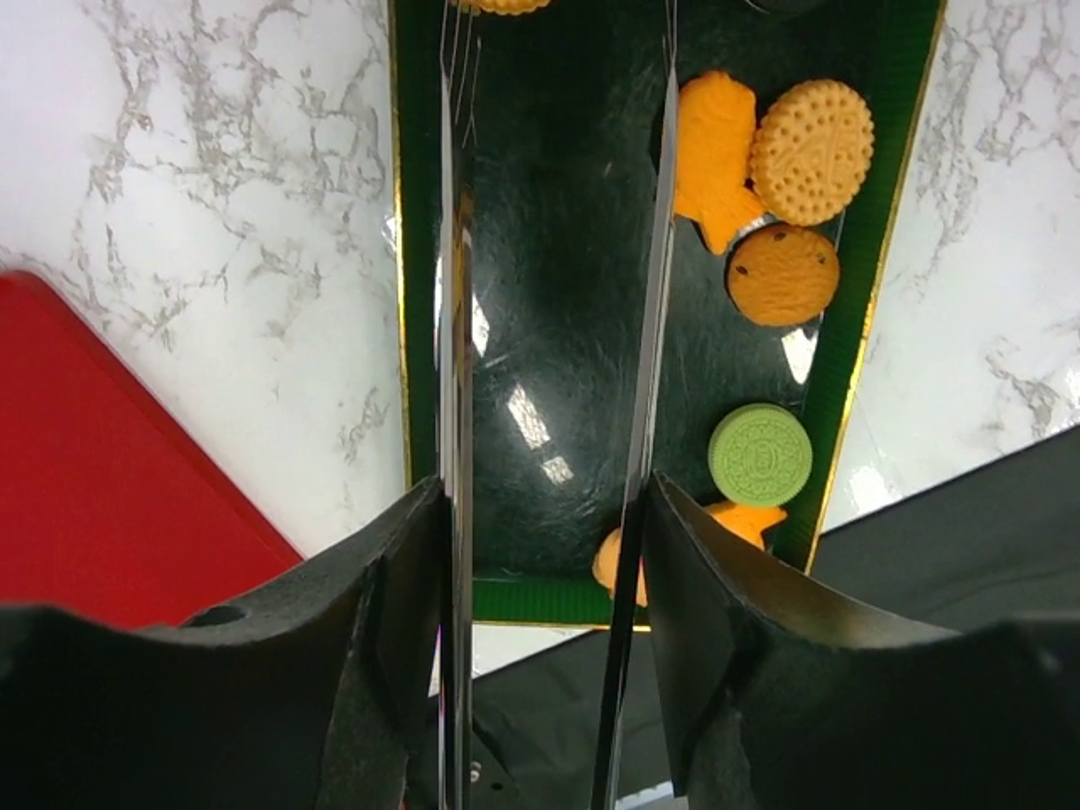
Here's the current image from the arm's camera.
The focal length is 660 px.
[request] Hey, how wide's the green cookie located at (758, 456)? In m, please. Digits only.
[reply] 0.045
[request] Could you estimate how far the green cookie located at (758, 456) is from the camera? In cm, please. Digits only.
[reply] 28.4
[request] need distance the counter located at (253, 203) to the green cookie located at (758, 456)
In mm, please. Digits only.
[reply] 231
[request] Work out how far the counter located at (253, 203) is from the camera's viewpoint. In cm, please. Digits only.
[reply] 26.0
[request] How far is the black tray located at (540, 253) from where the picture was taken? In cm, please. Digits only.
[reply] 26.5
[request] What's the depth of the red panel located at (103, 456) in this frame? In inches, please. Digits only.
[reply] 11.7
